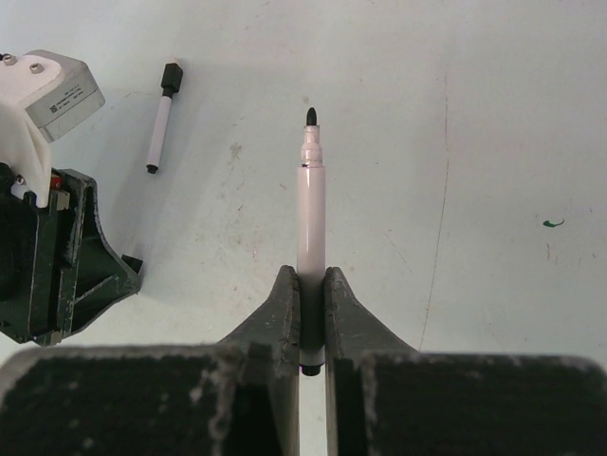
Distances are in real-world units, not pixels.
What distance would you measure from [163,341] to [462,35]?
327 millimetres

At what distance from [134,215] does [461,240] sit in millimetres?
260

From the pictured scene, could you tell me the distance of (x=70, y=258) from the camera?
0.758ft

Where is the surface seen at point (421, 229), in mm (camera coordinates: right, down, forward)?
(81, 1, 277)

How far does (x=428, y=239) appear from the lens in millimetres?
273

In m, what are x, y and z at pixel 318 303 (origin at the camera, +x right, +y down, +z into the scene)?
(0.005, 0.023, 0.124)

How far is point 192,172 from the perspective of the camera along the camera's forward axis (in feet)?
1.127

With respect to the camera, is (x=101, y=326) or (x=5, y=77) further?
(x=101, y=326)

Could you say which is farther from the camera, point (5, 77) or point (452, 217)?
point (452, 217)

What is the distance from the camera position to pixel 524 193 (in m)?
0.265

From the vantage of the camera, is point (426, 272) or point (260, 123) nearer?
point (426, 272)

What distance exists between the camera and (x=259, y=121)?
1.119 ft

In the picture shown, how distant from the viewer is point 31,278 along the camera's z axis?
0.215m

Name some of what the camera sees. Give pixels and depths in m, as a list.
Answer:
- small sticker (67, 98): 0.201 m

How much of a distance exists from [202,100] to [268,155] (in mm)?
91

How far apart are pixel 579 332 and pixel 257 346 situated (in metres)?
0.233

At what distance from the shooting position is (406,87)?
0.313 m

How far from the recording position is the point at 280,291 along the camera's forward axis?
11.8 centimetres
